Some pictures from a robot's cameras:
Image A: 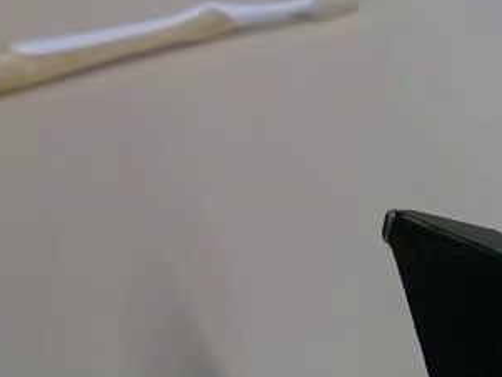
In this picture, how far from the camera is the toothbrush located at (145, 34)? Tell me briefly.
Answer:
25.2cm.
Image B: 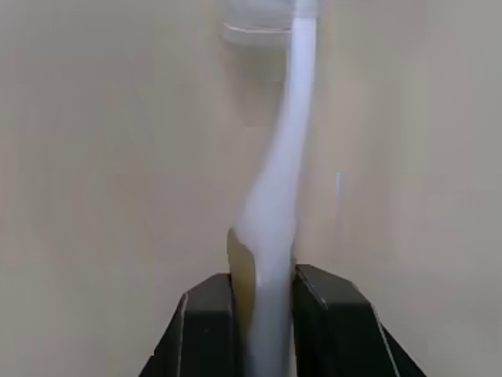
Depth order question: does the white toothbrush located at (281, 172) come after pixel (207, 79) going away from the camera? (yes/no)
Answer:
no
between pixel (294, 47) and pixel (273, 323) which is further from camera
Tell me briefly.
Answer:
pixel (294, 47)
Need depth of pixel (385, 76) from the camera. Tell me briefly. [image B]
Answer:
About 13.7cm.
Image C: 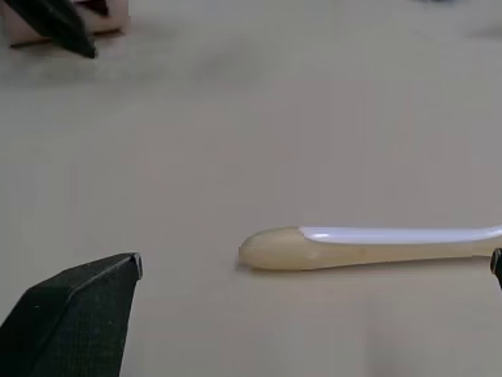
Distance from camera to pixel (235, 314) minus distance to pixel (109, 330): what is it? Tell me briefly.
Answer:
About 8.6cm.
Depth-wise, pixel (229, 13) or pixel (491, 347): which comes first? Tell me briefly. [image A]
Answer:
Pixel (491, 347).
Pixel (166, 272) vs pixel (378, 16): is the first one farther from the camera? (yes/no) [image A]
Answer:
no
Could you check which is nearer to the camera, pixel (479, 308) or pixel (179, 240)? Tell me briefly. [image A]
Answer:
Going with pixel (479, 308).
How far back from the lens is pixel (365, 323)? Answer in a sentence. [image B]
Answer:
Pixel (365, 323) sits about 7.3cm away.
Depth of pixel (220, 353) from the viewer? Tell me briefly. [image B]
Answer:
Close to 6.7cm.
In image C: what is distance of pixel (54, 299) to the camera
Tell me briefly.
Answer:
Depth: 7.3cm.
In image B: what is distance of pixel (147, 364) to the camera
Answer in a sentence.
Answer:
Pixel (147, 364) sits about 6.9cm away.
